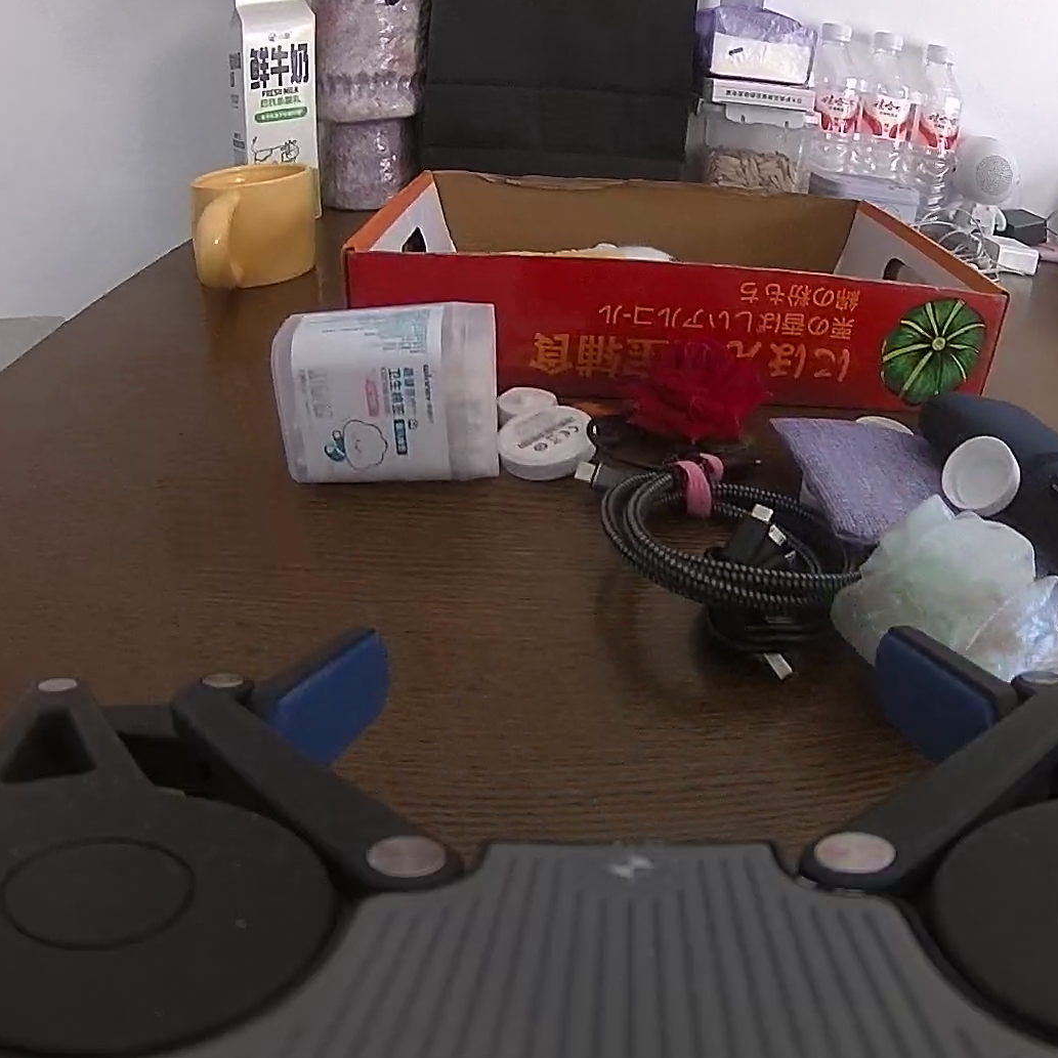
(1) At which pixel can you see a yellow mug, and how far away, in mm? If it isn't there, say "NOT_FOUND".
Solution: 255,223, 465 mm
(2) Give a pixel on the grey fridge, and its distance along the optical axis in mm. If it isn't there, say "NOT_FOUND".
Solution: NOT_FOUND
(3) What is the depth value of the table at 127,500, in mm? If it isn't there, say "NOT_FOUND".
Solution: 263 mm
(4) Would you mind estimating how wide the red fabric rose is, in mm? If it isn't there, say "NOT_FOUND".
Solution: 48 mm
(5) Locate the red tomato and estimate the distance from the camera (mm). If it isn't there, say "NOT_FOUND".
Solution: NOT_FOUND
